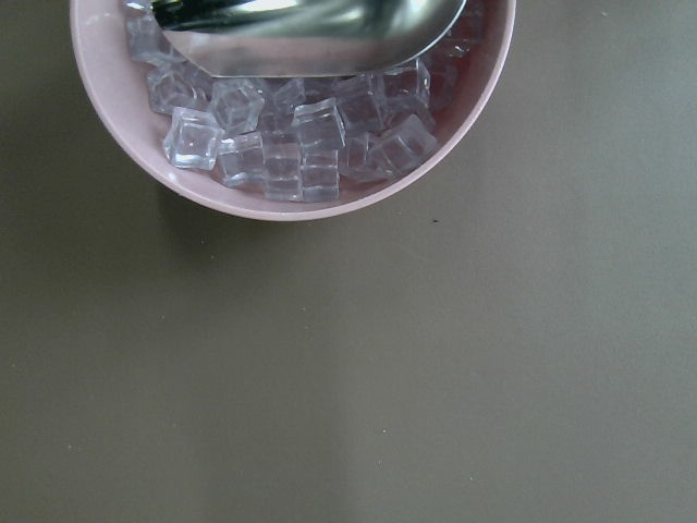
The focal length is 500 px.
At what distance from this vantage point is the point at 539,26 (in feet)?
1.029

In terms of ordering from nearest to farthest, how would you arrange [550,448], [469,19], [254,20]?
[254,20], [469,19], [550,448]

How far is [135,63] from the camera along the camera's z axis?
0.265 metres

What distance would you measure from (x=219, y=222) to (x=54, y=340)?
0.132m

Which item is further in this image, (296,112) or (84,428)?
(84,428)

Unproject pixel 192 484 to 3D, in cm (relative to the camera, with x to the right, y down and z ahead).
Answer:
(-10.0, 14.2, 31.8)

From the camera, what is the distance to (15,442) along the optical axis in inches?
12.80

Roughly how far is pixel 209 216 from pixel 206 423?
0.431 feet

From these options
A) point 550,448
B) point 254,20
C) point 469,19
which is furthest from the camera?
point 550,448

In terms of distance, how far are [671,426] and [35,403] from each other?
398mm

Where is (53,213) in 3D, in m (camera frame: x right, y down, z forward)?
(-0.193, -0.031, 0.328)

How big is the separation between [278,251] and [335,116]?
0.099 meters

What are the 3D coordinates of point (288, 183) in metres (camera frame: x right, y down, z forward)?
(-0.033, -0.041, 0.270)

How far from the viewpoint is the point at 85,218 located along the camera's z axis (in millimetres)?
327

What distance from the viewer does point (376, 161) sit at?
260mm

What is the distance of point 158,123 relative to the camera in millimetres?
265

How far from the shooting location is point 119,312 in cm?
32.4

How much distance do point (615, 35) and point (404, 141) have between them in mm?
172

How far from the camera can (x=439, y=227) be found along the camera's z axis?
0.314 m

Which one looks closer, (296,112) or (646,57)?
(296,112)

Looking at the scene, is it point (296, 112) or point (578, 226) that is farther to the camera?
point (578, 226)

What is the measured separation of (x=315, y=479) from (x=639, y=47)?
0.336m

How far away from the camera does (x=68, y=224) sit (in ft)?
1.074
